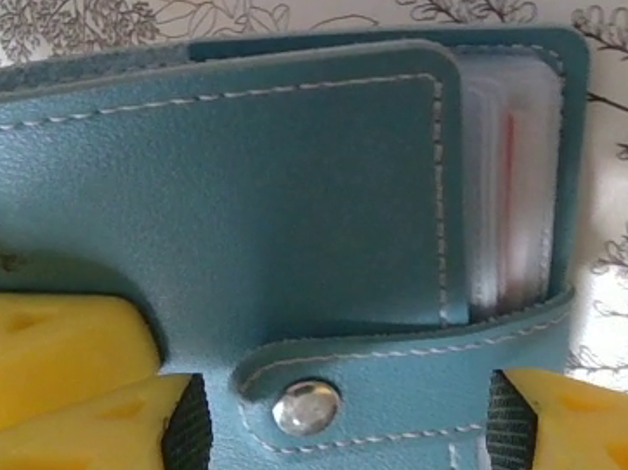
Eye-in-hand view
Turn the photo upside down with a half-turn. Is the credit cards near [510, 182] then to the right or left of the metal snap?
Left

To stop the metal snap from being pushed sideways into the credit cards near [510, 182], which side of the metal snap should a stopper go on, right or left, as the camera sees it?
Right

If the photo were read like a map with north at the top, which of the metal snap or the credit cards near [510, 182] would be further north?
The credit cards

